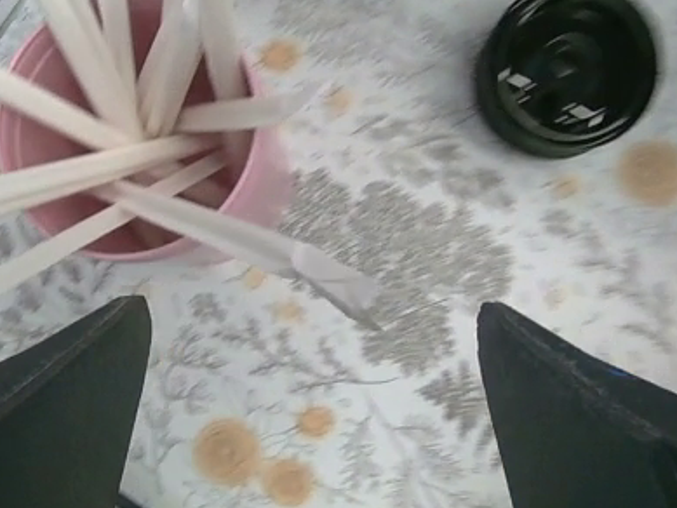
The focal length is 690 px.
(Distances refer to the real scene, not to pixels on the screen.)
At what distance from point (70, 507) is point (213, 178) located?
0.259 m

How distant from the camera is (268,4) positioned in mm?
414

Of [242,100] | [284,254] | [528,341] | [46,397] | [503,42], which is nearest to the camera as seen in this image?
[46,397]

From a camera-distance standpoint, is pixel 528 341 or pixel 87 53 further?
pixel 87 53

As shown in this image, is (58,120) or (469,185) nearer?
(58,120)

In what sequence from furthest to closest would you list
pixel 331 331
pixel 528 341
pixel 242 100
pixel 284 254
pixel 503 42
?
pixel 331 331 → pixel 503 42 → pixel 242 100 → pixel 284 254 → pixel 528 341

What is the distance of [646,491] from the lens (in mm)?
75

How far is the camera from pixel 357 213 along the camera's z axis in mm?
411

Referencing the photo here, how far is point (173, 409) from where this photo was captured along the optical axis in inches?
16.02

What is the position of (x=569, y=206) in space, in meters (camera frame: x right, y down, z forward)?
(0.139, -0.029, 0.413)

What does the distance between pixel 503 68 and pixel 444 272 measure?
122 millimetres

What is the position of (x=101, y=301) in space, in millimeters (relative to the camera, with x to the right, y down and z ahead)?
(-143, 29, 408)

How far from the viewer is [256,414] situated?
0.407 meters

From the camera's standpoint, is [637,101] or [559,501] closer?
[559,501]

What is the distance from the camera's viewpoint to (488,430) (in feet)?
1.343

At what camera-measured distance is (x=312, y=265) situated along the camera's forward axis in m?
0.169

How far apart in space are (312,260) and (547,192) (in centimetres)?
27.8

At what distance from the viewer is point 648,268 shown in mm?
412

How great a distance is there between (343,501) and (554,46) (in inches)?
11.22

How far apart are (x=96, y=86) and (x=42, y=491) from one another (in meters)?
0.221

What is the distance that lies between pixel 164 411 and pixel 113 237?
0.553 ft

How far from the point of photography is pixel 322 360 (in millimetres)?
409

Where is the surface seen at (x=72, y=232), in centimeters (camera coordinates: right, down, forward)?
(-9.6, -0.8, 24.2)
